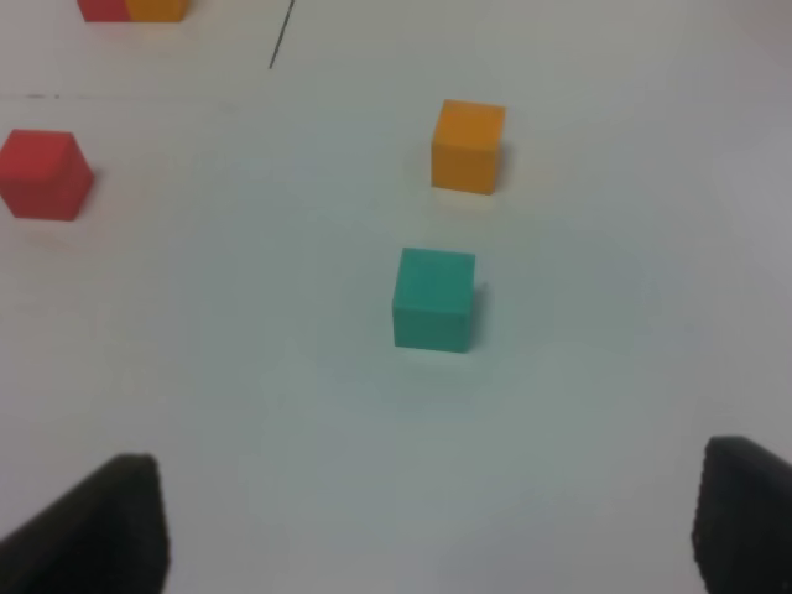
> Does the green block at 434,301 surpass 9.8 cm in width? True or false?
false
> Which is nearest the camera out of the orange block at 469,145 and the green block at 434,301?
the green block
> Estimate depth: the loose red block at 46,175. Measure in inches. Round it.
18 in
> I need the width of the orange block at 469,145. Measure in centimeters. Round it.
4 cm
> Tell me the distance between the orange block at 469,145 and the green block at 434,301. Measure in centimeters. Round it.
12 cm
